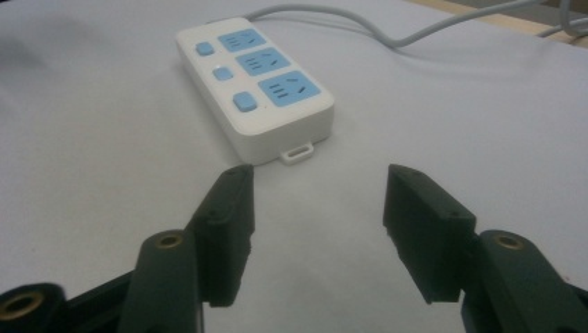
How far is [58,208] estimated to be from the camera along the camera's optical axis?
0.590 feet

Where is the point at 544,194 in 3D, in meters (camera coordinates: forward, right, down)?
(0.184, 0.154, 0.018)

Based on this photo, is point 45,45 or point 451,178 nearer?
point 451,178

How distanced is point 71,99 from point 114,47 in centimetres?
8.9

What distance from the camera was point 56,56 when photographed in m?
0.302

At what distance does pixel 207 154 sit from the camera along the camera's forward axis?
8.19 inches

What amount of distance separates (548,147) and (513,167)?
0.121ft

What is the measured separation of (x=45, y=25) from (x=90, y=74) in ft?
0.474

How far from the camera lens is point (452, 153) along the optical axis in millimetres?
208

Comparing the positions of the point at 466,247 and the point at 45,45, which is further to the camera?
the point at 45,45

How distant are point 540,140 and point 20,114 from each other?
39.9 centimetres

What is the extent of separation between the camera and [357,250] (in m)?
0.162

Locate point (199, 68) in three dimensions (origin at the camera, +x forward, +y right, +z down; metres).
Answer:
(0.228, -0.072, -0.074)

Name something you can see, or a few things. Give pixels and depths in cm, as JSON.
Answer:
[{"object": "strip", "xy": [253, 86], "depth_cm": 21.1}]

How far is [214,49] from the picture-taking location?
248 millimetres

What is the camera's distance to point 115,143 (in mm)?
217

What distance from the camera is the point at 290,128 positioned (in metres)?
0.189

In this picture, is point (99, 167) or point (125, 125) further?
point (125, 125)
